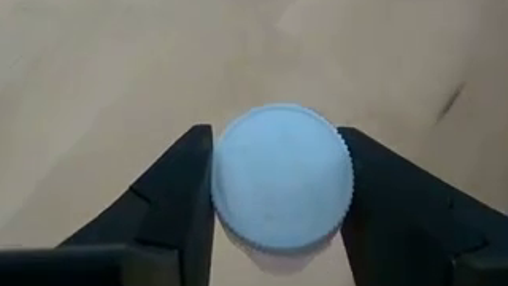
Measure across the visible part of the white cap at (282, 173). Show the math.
Real size ≈ 2.7 cm
Endpoints: (282, 104), (282, 255)
Size in the image = 255 - 104 = 151 px
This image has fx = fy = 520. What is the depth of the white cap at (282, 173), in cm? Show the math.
Depth = focal length · real size / size in the image = 520 · 2.7 / 151 = 9.3 cm
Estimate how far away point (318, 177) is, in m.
0.093
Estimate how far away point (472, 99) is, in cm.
26.2
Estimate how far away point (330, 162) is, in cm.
9.4
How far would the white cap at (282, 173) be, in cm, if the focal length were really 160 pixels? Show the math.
Depth = focal length · real size / size in the image = 160 · 2.7 / 151 = 2.9 cm
